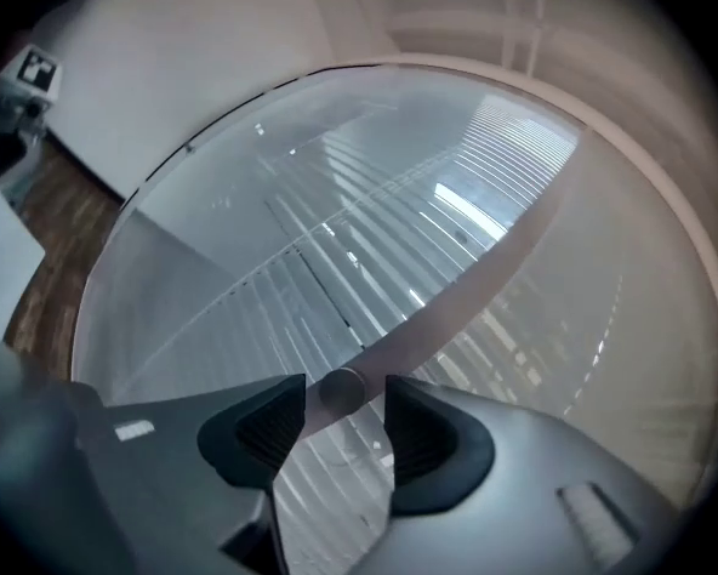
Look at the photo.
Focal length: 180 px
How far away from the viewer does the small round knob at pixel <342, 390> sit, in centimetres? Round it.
11
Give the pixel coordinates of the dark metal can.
Can't see any dark metal can
